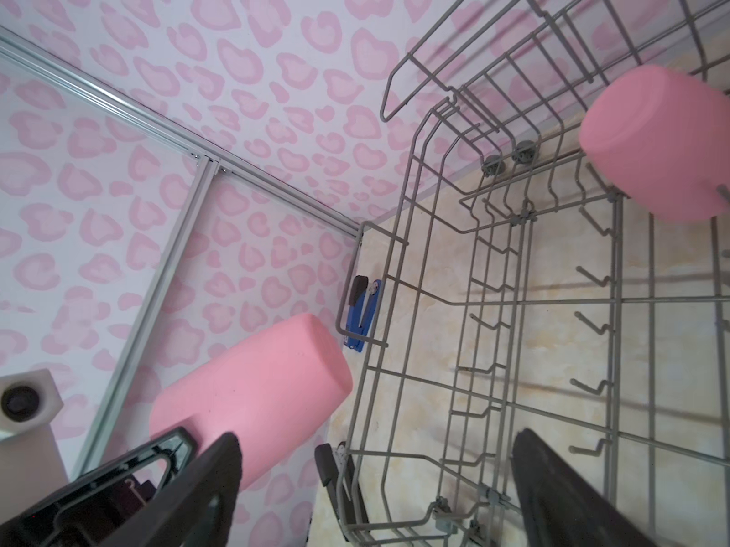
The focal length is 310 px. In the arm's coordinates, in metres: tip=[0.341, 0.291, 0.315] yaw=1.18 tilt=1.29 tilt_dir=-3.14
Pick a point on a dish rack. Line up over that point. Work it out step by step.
Dish rack: pixel (532, 194)
Going straight down, the gripper lands at: (668, 484)
Gap right in the picture ≈ -0.004 m
Gap up in the picture ≈ 0.320 m
Picture right, in the arm's axes = (cos(yaw), sin(yaw)) = (cos(1.18), sin(1.18)) = (0.381, 0.925)
Picture up, in the arm's axes = (-sin(yaw), cos(yaw)) = (-0.925, 0.381)
Move = gap right × picture right + gap up × picture up = -0.004 × (0.381, 0.925) + 0.320 × (-0.925, 0.381) = (-0.298, 0.118) m
Goal = tip + move = (0.341, 0.291) + (-0.298, 0.118) = (0.043, 0.409) m
Distance to move = √((-0.298)² + 0.118²) = 0.321 m
Lined up to begin with (within 0.02 m)? 0.321 ≥ 0.02, so no
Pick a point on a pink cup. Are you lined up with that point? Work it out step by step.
Pink cup: pixel (669, 137)
Going straight down, the gripper lands at: (668, 484)
Gap right in the picture ≈ 0.114 m
Gap up in the picture ≈ 0.168 m
Picture right, in the arm's axes = (cos(yaw), sin(yaw)) = (cos(1.18), sin(1.18)) = (0.381, 0.925)
Picture up, in the arm's axes = (-sin(yaw), cos(yaw)) = (-0.925, 0.381)
Move = gap right × picture right + gap up × picture up = 0.114 × (0.381, 0.925) + 0.168 × (-0.925, 0.381) = (-0.112, 0.169) m
Goal = tip + move = (0.341, 0.291) + (-0.112, 0.169) = (0.229, 0.460) m
Distance to move = √((-0.112)² + 0.169²) = 0.203 m
Lined up (within 0.02 m)? 0.203 ≥ 0.02, so no
